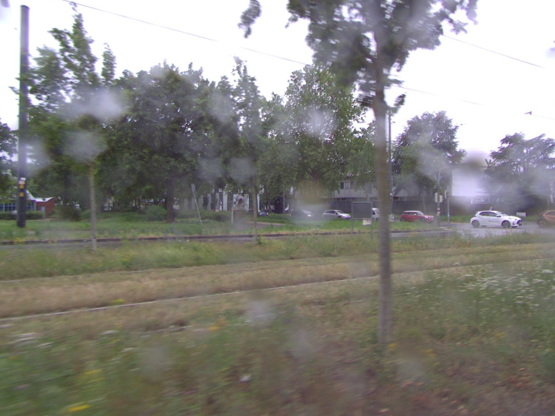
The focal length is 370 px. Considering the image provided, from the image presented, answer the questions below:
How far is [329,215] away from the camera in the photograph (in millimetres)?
45594

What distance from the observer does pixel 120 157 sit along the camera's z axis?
89.8 ft

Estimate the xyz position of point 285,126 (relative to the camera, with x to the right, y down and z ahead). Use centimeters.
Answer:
(91, -913, 4323)

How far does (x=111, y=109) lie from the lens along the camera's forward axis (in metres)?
10.8

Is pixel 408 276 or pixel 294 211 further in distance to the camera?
pixel 294 211

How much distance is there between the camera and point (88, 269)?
26.9 ft

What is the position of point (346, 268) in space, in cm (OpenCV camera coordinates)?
(159, 135, 862)

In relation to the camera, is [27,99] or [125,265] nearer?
[125,265]

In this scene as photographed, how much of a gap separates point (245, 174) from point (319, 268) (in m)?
5.54

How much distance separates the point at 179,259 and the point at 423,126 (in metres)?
61.9

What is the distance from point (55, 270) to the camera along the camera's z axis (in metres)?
8.11

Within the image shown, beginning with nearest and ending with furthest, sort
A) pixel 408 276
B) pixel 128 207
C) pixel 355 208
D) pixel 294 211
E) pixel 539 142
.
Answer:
pixel 408 276 < pixel 355 208 < pixel 294 211 < pixel 128 207 < pixel 539 142

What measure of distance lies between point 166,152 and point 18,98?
16.4 metres

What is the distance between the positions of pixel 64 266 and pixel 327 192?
2756 inches

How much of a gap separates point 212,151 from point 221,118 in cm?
2097

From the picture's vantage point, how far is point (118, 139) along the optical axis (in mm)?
27821

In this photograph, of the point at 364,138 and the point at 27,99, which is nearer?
the point at 27,99

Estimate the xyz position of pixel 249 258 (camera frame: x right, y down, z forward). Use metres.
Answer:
(-0.77, 1.32, 10.14)

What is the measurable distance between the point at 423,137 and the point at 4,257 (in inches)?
2305

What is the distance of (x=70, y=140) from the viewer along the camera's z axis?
416 inches

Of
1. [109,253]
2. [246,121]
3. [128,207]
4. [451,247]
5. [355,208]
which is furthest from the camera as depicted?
[128,207]

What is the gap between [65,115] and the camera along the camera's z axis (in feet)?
33.6

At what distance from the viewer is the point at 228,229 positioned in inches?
743
